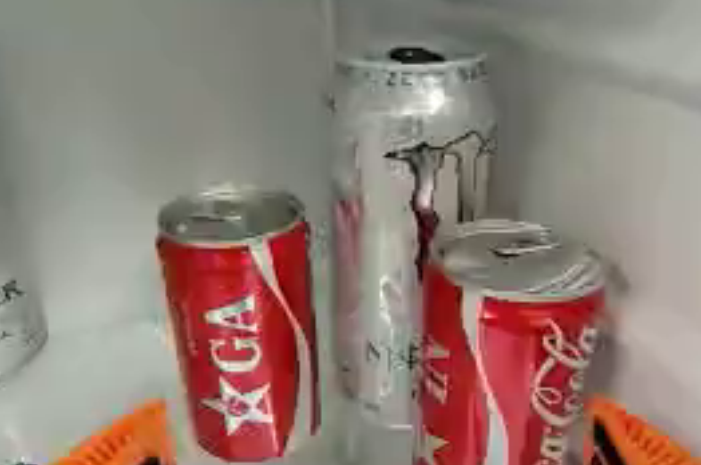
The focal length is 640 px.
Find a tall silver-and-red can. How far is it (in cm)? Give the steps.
Position in the image: (512, 289)
Opposite edges: (420, 372), (585, 384)
Apparent size = sqrt((585 - 420)^2 + (384 - 372)^2) = 165 px
True size ≈ 5.3 cm
Depth = focal length * true size / apparent size = 640 * 5.3 / 165 = 20.6 cm
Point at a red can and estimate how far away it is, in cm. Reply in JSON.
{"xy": [231, 244], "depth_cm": 21.9}
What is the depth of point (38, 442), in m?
0.371
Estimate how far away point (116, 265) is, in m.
0.369
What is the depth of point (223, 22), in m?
0.341
